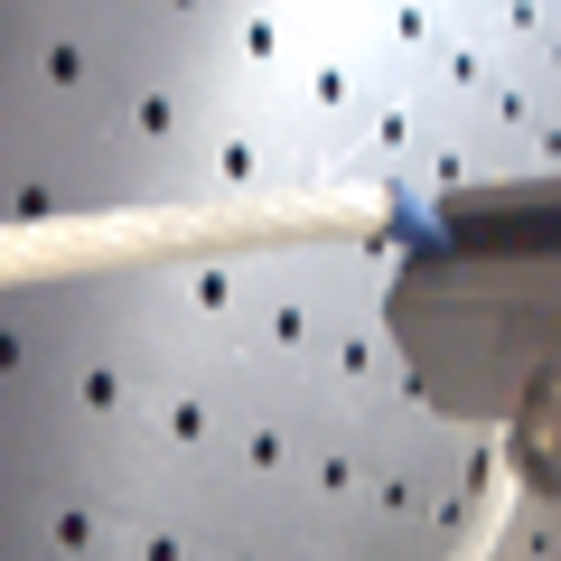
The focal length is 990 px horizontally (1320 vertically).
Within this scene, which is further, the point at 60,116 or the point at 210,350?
the point at 210,350

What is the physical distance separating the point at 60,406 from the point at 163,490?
0.103 feet

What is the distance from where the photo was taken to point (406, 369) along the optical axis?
10.94 inches

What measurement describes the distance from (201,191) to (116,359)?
1.45 inches

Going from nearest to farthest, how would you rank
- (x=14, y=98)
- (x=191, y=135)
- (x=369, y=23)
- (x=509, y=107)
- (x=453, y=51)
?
(x=14, y=98)
(x=191, y=135)
(x=369, y=23)
(x=453, y=51)
(x=509, y=107)

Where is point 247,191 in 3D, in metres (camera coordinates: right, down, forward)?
(-0.008, -0.016, 0.241)

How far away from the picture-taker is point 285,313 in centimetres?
25.7

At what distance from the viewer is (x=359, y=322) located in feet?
0.872

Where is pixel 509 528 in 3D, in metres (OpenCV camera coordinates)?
(0.075, 0.060, 0.311)

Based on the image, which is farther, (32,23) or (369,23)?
(369,23)

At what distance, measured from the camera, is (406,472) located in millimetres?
279

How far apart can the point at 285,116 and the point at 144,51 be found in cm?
4.2

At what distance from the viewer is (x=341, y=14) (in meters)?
0.260

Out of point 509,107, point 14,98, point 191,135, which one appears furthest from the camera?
point 509,107

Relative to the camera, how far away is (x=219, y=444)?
0.237 metres

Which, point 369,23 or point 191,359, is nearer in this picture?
point 191,359

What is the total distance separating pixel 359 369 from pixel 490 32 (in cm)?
9.4

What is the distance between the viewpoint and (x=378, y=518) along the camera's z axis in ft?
0.892

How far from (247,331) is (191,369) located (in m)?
0.018

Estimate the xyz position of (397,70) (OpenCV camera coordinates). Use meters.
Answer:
(0.033, -0.044, 0.273)

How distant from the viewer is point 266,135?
0.245 metres

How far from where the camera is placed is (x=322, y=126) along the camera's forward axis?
0.841 ft

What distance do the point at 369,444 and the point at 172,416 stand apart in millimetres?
64
